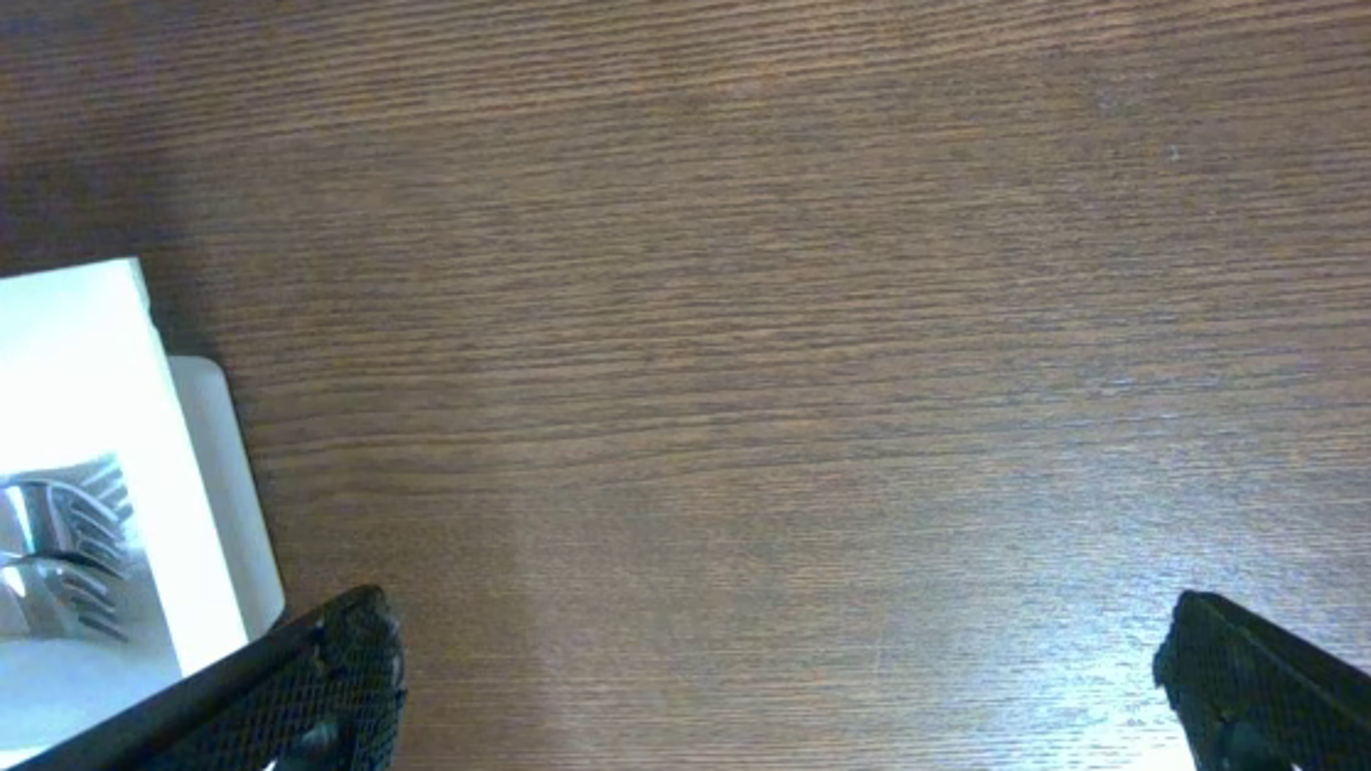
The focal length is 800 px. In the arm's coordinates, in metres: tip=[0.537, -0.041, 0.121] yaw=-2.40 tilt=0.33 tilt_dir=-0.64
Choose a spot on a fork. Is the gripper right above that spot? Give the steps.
Fork: at (57, 600)
Where the gripper would land: (810, 416)
Gap right in the image ≈ -0.220 m
Gap up in the image ≈ -0.058 m
Image right, in the arm's axes = (cos(yaw), sin(yaw)) = (cos(-2.40), sin(-2.40)) = (-0.737, -0.675)
Image up, in the arm's axes = (-sin(yaw), cos(yaw)) = (0.675, -0.737)
Move = gap right × image right + gap up × image up = -0.220 × (-0.737, -0.675) + (-0.058) × (0.675, -0.737) = (0.123, 0.191) m
Goal = tip + move = (0.537, -0.041) + (0.123, 0.191) = (0.660, 0.150) m
Length of the move = √(0.123² + 0.191²) = 0.227 m
Lined up (within 0.02 m)? 0.227 ≥ 0.02, so no
